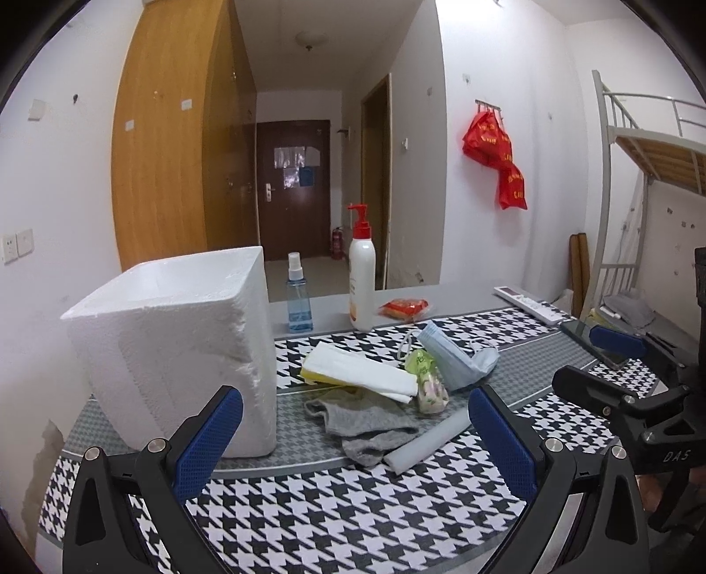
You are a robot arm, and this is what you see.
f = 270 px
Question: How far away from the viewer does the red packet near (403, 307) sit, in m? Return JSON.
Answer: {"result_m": 0.479}

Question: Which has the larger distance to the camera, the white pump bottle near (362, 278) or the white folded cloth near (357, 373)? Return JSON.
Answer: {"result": "white pump bottle"}

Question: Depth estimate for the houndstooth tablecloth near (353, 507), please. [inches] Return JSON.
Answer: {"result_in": 6.9}

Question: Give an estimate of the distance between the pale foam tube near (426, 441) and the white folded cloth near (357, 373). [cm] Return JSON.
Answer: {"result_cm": 9.6}

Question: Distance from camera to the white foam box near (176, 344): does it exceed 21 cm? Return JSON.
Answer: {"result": false}

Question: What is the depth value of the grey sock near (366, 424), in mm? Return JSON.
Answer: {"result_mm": 241}

